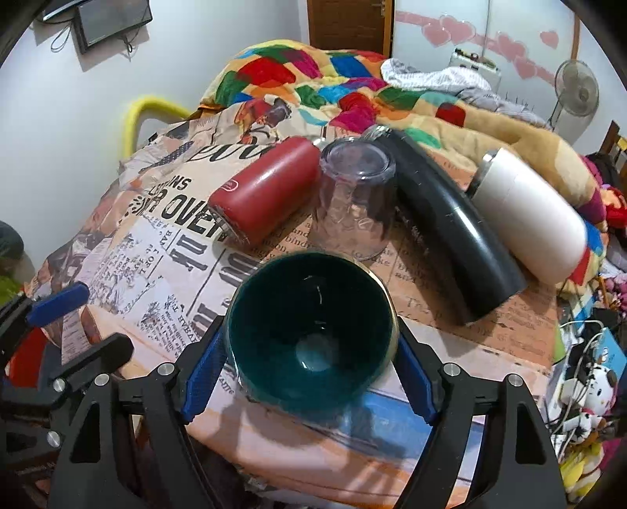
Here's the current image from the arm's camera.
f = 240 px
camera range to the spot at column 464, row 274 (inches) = 6
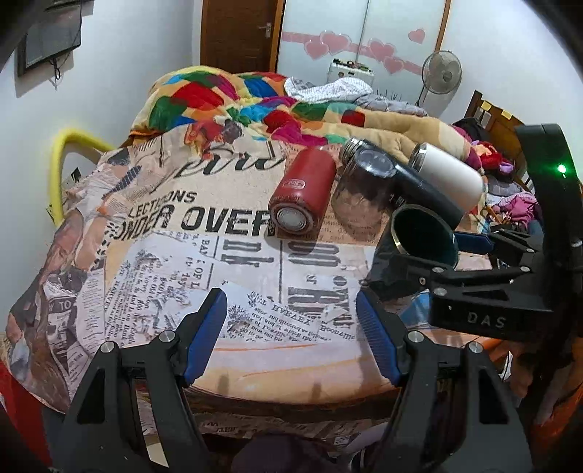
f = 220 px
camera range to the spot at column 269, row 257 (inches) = 9
